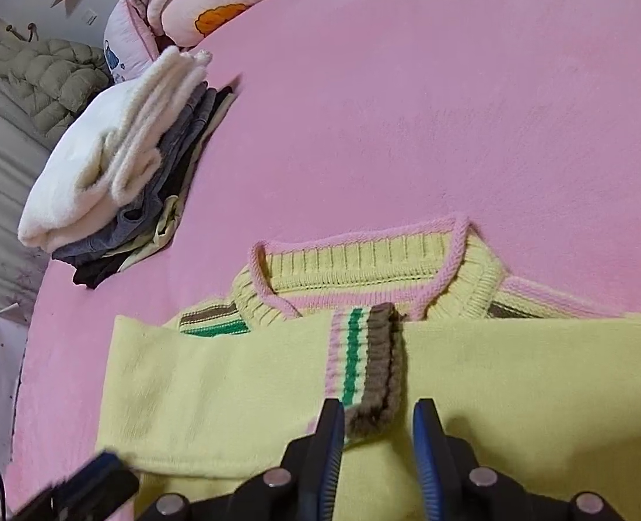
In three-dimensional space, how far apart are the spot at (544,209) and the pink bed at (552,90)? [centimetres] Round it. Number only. 11
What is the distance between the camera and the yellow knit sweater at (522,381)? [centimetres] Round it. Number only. 12
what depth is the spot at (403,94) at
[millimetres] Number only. 264
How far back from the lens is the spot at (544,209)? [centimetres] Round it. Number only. 16
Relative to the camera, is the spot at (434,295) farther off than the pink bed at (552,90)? nope
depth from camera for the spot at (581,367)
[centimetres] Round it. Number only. 11
